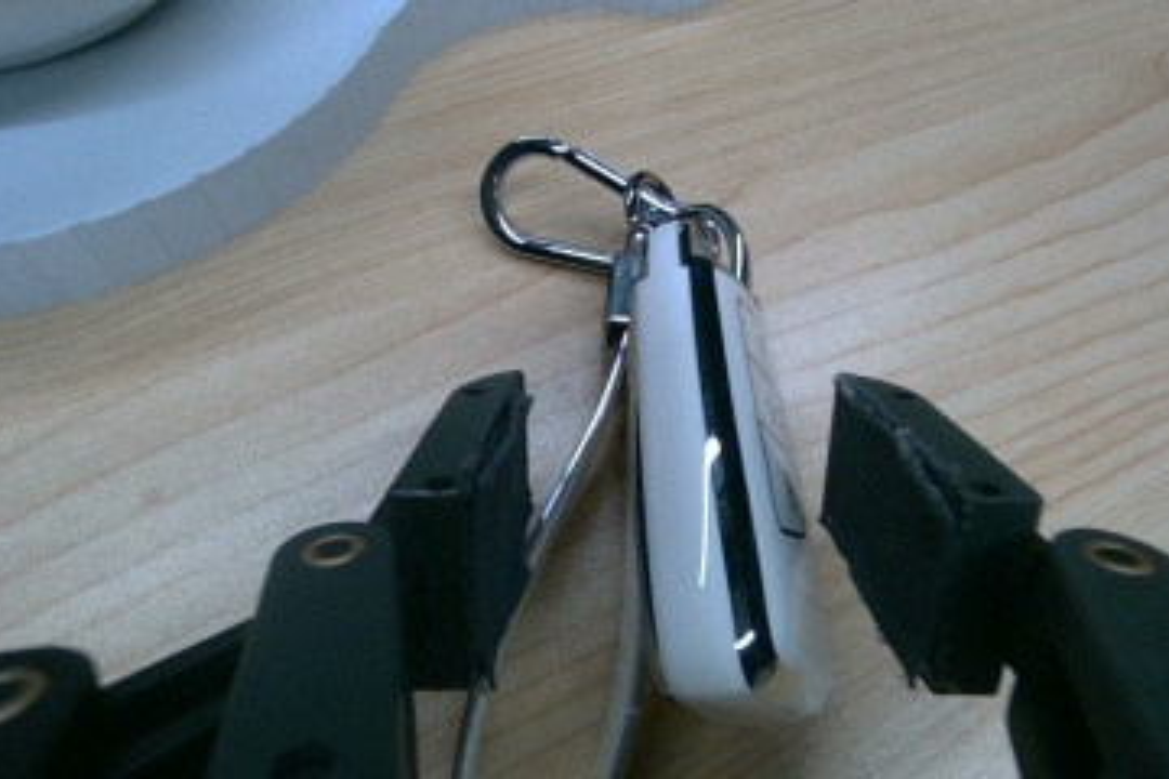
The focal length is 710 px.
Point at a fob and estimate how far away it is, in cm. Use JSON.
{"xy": [738, 637], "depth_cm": 6.9}
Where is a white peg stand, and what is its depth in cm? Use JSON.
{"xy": [121, 154], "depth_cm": 12.2}
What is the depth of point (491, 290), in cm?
13.2
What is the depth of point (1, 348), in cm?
11.7
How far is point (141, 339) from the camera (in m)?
0.12
